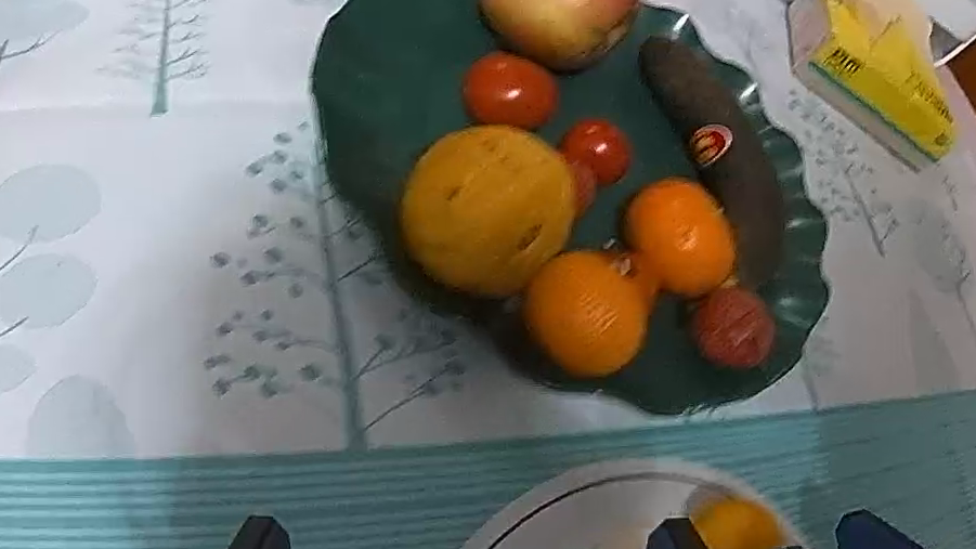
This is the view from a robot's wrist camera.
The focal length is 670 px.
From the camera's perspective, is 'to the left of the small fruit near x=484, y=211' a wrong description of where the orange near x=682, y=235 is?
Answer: yes
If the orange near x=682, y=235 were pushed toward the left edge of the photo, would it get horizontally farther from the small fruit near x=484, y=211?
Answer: no
